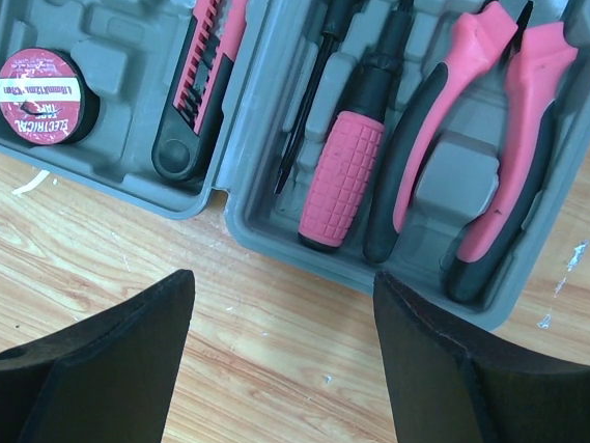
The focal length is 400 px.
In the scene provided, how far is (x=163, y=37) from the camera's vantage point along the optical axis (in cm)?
18.4

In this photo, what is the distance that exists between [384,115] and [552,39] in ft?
0.21

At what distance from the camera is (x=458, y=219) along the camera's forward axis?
6.42 inches

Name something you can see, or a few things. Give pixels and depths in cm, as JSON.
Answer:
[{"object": "open grey plastic tool case", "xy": [242, 205], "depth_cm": 16.9}, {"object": "thin black screwdriver", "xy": [308, 97], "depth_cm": 16.5}, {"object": "pink label", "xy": [41, 99], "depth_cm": 18.4}, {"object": "pink ribbed handle", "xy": [342, 173], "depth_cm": 15.8}]

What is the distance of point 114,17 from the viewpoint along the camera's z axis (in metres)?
0.19

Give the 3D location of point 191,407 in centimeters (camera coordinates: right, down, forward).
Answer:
(-5.5, 9.8, 21.1)

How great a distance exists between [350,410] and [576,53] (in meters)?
0.18

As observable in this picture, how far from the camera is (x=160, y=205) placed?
17.6 centimetres

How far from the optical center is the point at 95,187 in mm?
179

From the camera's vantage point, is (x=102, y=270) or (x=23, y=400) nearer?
(x=23, y=400)

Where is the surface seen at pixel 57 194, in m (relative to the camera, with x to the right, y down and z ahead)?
(-0.124, -0.014, 0.210)

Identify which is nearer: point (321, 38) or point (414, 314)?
point (414, 314)

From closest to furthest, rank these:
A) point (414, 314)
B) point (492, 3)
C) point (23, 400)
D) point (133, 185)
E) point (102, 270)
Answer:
point (23, 400)
point (414, 314)
point (492, 3)
point (133, 185)
point (102, 270)

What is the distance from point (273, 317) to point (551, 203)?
12.9cm

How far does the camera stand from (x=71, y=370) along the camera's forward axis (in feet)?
0.23

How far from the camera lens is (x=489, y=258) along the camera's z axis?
153 millimetres

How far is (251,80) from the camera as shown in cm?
16.3

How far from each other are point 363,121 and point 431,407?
10.6 centimetres
